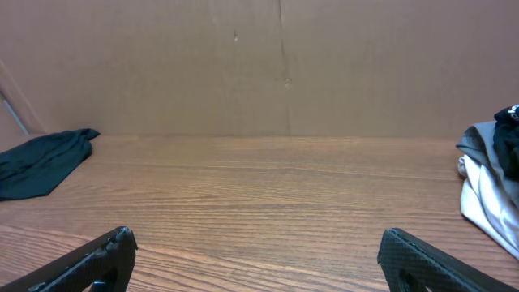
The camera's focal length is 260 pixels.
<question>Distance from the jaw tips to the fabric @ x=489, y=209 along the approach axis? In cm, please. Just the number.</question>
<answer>18.7</answer>
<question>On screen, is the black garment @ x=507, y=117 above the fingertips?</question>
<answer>yes</answer>
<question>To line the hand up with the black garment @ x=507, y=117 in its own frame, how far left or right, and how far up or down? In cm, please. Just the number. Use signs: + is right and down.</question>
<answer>32.6, 3.8</answer>
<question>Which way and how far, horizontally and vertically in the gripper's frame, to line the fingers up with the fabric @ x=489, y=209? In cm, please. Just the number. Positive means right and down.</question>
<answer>28.2, 13.3</answer>
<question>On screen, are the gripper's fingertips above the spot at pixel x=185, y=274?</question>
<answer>yes</answer>
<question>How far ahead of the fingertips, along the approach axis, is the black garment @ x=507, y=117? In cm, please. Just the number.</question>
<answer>25.7</answer>
